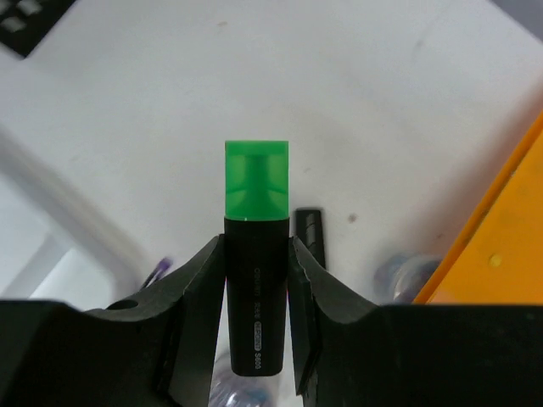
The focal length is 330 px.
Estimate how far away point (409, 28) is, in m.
0.284
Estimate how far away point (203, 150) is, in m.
0.292
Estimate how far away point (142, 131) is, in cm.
29.7
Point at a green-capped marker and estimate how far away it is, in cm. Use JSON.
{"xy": [257, 164], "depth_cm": 12.8}
